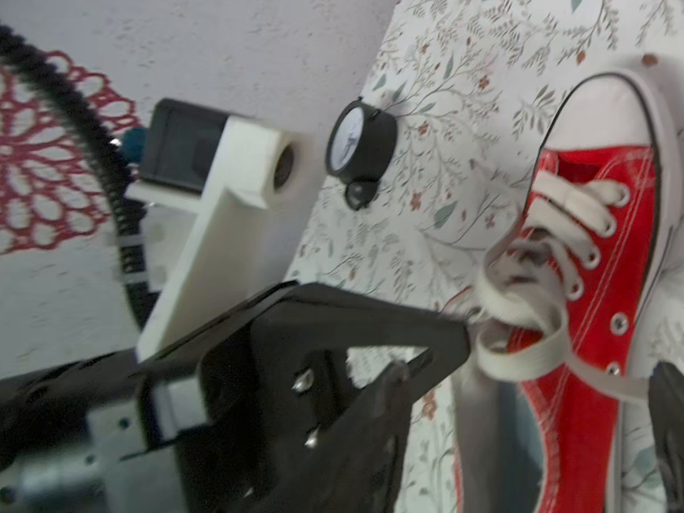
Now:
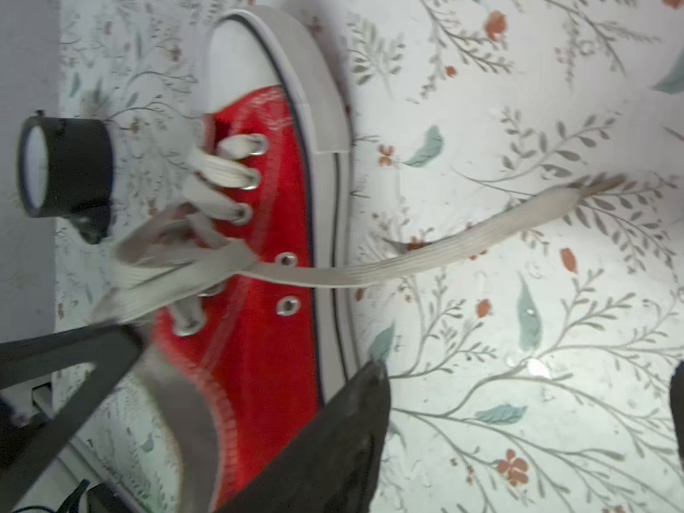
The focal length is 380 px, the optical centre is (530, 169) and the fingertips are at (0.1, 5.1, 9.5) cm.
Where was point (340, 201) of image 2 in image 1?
[657, 274]
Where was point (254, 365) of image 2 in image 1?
[580, 425]
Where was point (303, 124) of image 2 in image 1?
[662, 190]
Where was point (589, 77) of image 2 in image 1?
out of view
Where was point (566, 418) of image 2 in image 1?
out of view
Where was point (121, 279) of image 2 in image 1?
[478, 281]
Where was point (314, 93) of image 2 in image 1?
[671, 162]
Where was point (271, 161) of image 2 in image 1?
[628, 215]
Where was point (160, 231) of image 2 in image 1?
[512, 246]
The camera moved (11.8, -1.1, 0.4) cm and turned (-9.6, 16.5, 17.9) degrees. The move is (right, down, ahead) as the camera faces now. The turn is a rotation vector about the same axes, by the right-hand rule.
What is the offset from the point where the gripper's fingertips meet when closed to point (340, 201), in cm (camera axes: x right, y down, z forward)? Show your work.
Match in image 1: (657, 274)
Lens distortion: small
Without the rotation = (657, 274) rotated by (9.6, -16.5, -17.9) degrees = (557, 181)
Shift in x = 557 - 340 = 217 px
Pixels from centre = 557 - 530 = 27 px
Depth = (focal length * move right - pixels from centre * move ahead) / shift = (380 * 11.8 - 27 * 0.4) / 217 = (4484 - 10.8) / 217 = 4473.2 / 217 = 20.6 cm
Right of the camera = (x - centre x) * depth / focal length = (340 - 530) * 20.6 / 380 = -10.3 cm
Down from the camera = (y - centre y) * depth / focal length = (201 - 169) * 20.6 / 380 = 1.7 cm
Offset = (right, down, depth) - fingertips = (-10.3, 1.7, 20.6) - (0.1, 5.1, 9.5) = (-10.4, -3.4, 11.1) cm
Between the fingers? no
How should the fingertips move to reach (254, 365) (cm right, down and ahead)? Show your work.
Match in image 1: (580, 425)
Lens distortion: small
Without the rotation = (580, 425) rotated by (9.6, -16.5, -17.9) degrees = (531, 329)
Shift in x = 531 - 254 = 277 px
Pixels from centre = 531 - 530 = 1 px
Depth = (focal length * move right - pixels from centre * move ahead) / shift = (380 * 11.8 - 1 * 0.4) / 277 = (4484 - 0.4) / 277 = 4483.6 / 277 = 16.2 cm
Right of the camera ≈ -11.8 cm
Down from the camera ≈ 7.8 cm
Offset = (right, down, depth) - fingertips = (-11.8, 7.8, 16.2) - (0.1, 5.1, 9.5) = (-11.9, 2.7, 6.7) cm
Between the fingers? no
